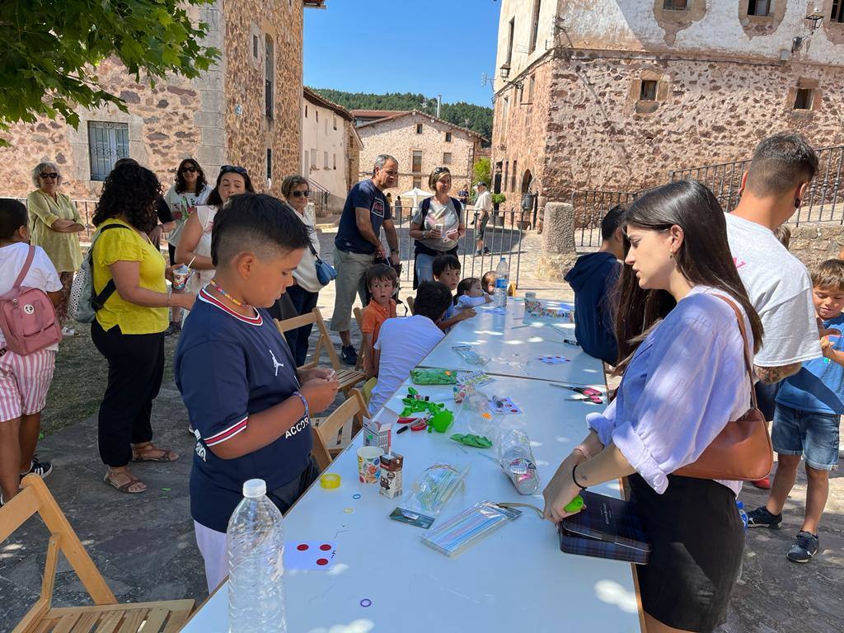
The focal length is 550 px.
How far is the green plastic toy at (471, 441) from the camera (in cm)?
223.0
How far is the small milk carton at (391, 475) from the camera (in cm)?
181.2
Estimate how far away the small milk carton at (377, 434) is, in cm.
203.5
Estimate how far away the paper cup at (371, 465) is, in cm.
188.5
